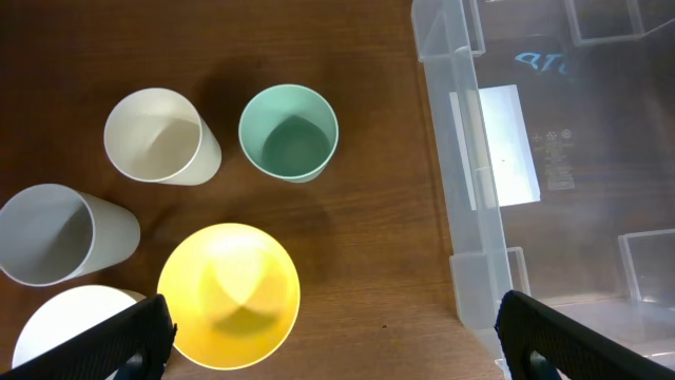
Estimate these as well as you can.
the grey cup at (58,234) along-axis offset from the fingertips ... 18.7 centimetres
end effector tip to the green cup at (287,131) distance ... 27.5 centimetres
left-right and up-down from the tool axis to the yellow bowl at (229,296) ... 10.5 centimetres left, 16.4 centimetres down
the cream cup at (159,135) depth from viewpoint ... 32.5 centimetres
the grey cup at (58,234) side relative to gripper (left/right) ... left
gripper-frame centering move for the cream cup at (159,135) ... 17.0 centimetres left, 2.3 centimetres down
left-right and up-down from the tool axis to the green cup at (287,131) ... 5.2 centimetres left, 2.7 centimetres down
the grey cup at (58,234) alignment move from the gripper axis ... 25.4 centimetres left, 9.9 centimetres down
